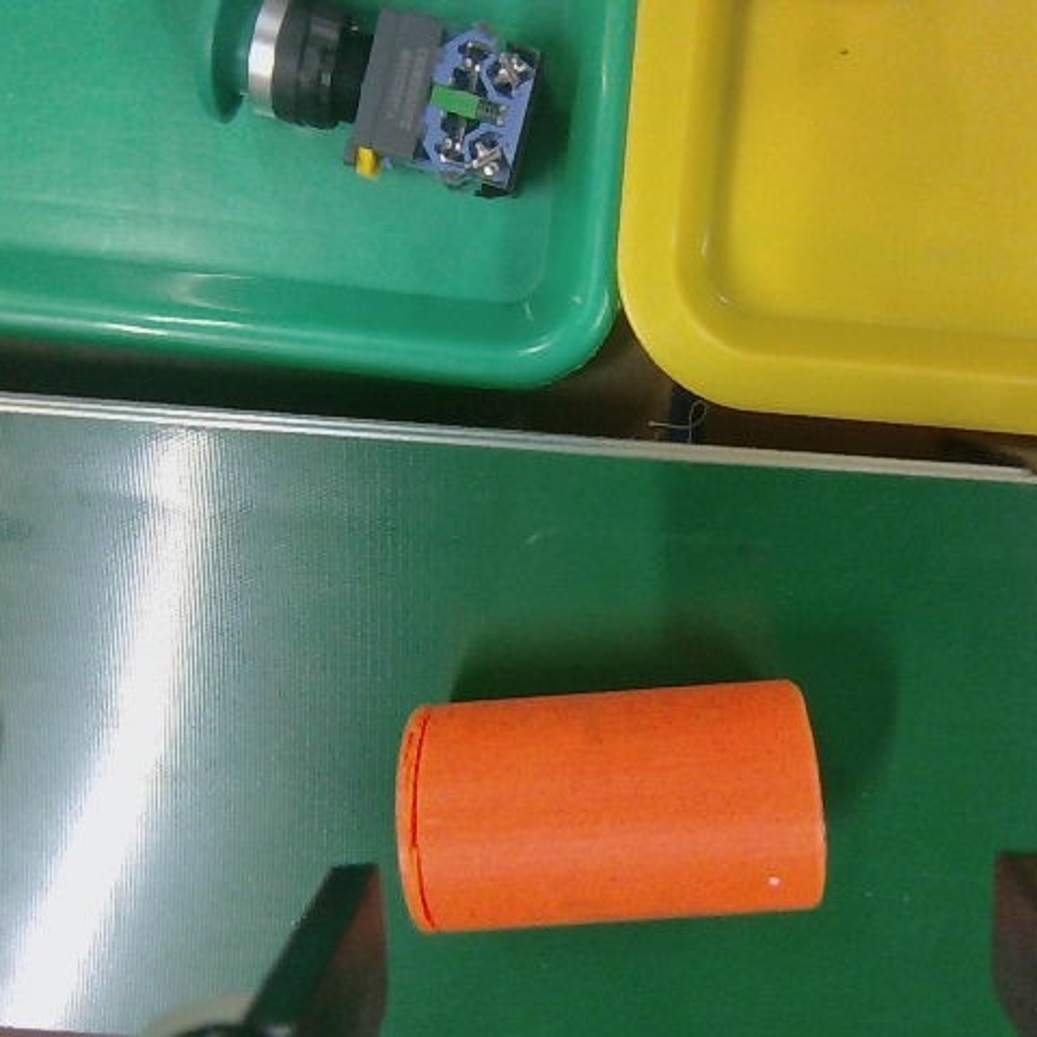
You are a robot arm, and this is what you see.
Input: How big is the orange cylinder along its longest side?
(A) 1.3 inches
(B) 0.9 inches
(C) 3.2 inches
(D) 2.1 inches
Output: C
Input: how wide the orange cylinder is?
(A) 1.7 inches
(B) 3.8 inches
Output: A
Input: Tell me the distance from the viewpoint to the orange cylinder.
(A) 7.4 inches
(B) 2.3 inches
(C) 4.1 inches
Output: A
